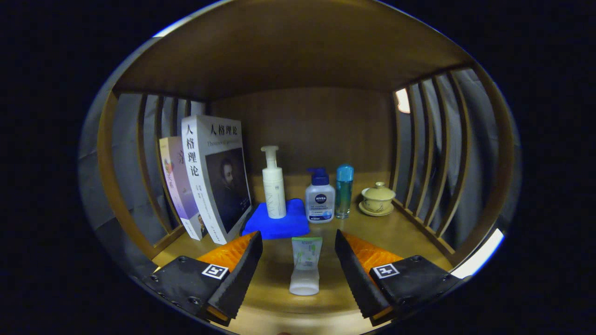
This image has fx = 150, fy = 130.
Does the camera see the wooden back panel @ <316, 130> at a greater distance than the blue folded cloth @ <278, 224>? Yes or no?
yes
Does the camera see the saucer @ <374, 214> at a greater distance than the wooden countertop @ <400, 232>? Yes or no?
yes
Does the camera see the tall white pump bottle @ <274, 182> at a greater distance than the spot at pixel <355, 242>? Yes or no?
yes
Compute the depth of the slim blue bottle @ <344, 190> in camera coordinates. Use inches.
about 12.4 in
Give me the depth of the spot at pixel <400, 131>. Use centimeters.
about 32.8 cm
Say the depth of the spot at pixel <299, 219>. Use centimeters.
about 30.5 cm
